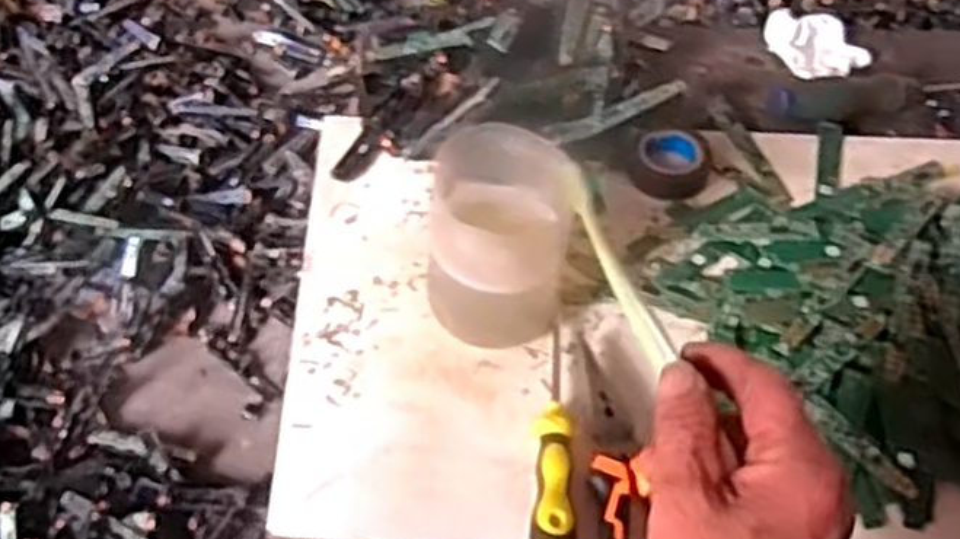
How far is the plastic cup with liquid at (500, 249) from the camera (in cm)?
56.3
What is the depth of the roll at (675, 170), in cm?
65.1
